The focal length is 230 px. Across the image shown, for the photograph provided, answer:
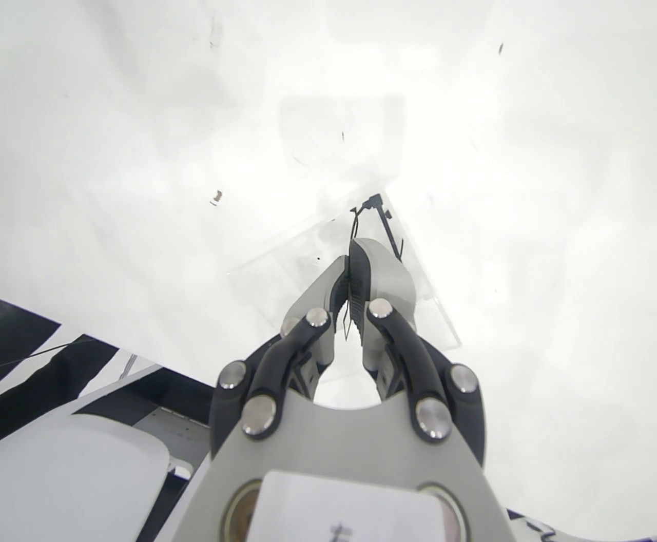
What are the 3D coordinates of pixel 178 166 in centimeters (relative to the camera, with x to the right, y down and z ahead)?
(-10.5, -5.4, 14.1)

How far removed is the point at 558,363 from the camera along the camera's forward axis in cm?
16.5

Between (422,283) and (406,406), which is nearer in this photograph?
(406,406)

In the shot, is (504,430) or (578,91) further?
(504,430)

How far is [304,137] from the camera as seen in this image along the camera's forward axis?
125 mm

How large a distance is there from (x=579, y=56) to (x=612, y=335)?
0.166 meters

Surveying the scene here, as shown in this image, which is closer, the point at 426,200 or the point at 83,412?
the point at 426,200

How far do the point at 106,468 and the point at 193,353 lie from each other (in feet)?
0.494

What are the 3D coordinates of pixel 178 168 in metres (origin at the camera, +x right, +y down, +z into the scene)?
(-0.106, -0.053, 0.142)

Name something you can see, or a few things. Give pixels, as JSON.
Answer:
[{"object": "thin black zip tie", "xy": [389, 235]}, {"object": "clear sheet", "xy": [281, 261]}]

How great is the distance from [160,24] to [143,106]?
4.2cm

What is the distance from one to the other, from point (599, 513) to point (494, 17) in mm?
454

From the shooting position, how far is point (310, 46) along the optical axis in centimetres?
10.8

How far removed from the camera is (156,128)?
13.4 centimetres

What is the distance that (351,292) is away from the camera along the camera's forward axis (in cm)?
11.7

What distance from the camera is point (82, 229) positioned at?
0.566 feet

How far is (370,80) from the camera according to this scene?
0.362 ft

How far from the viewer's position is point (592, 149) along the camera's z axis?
0.110 m
